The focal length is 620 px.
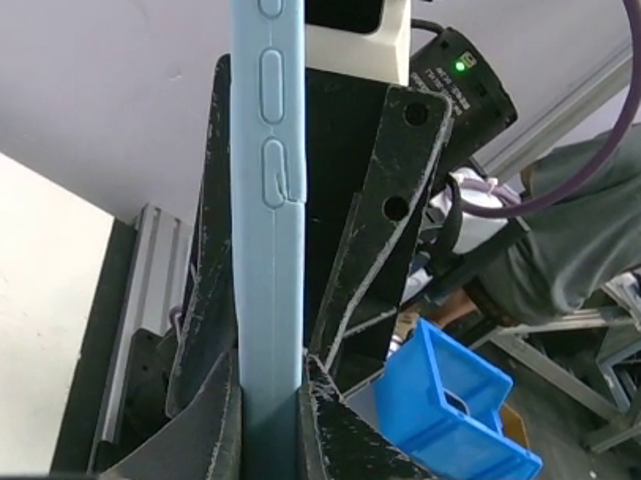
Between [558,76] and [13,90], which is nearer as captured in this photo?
[13,90]

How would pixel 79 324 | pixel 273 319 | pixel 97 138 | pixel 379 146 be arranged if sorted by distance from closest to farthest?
1. pixel 273 319
2. pixel 379 146
3. pixel 79 324
4. pixel 97 138

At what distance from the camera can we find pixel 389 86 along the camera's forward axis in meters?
0.220

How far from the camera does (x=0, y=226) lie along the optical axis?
58.6 cm

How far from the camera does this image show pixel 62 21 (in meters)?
0.630

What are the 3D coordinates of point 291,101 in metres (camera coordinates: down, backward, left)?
(-0.023, -0.105, 0.005)

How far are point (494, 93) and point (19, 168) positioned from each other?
0.542 metres

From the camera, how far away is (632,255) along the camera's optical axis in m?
1.881

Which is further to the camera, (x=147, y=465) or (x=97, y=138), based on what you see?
(x=97, y=138)

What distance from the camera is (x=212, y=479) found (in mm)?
75

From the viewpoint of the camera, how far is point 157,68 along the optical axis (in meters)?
0.675

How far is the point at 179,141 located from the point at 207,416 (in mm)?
665

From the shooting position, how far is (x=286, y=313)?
113mm

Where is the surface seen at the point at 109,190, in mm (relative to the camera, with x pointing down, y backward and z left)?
(-61, -758, 261)

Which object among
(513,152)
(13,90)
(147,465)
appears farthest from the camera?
(513,152)

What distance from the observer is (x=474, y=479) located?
0.872 m

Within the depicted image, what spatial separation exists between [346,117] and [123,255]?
0.523 m

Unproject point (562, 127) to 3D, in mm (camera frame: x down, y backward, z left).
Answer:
(-132, -764, -285)

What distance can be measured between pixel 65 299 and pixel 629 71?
25.66 inches

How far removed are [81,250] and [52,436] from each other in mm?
223

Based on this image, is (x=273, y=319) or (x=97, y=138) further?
(x=97, y=138)

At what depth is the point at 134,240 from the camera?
72.4 centimetres

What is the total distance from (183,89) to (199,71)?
27 mm
